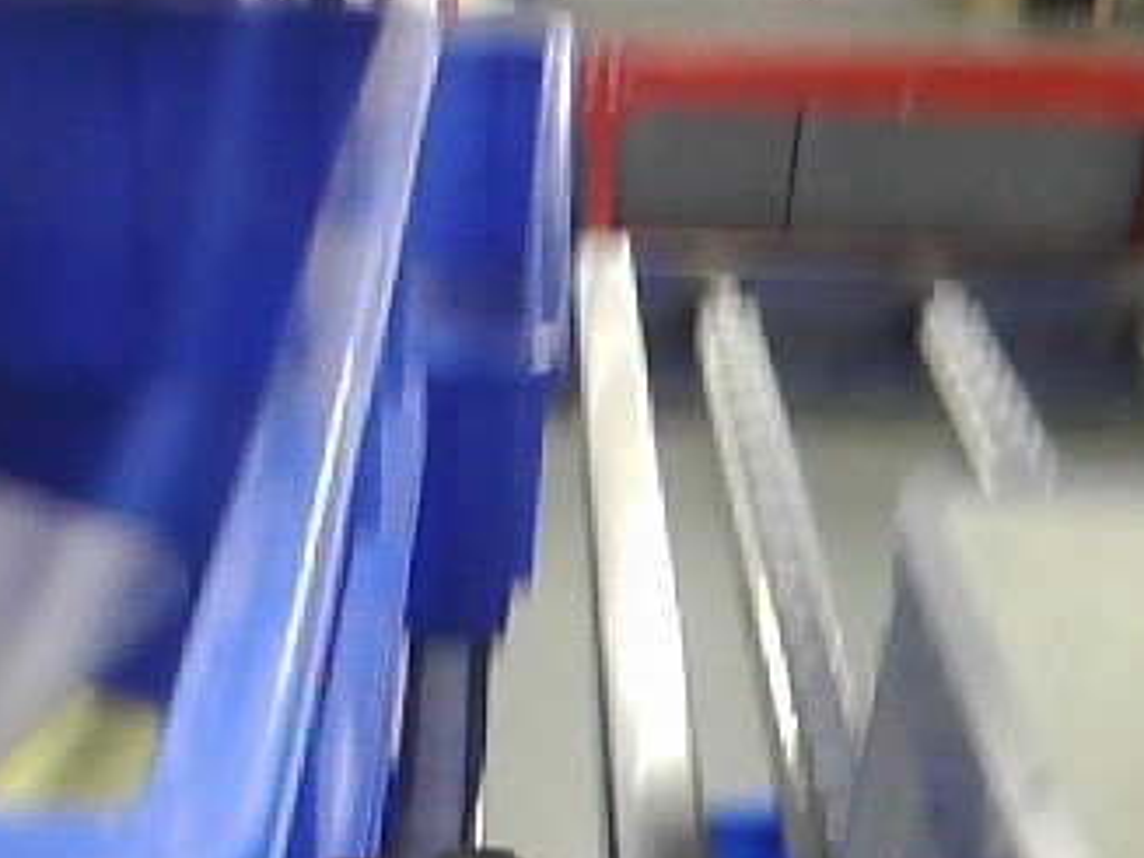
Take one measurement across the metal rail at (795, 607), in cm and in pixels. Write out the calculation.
Actual size ~ 4.5 cm
Edge pixels: (751, 615), (834, 601)
Size in the image = sqrt((834 - 751)**2 + (615 - 601)**2) = 84 px
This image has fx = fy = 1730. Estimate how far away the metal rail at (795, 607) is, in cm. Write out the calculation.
Distance from the camera = focal length * actual size / size in the image = 1730 * 4.5 / 84 = 92.7 cm
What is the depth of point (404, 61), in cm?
55.7
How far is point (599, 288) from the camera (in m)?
1.190
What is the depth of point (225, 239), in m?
0.658
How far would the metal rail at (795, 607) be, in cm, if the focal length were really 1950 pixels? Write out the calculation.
Distance from the camera = focal length * actual size / size in the image = 1950 * 4.5 / 84 = 104.5 cm
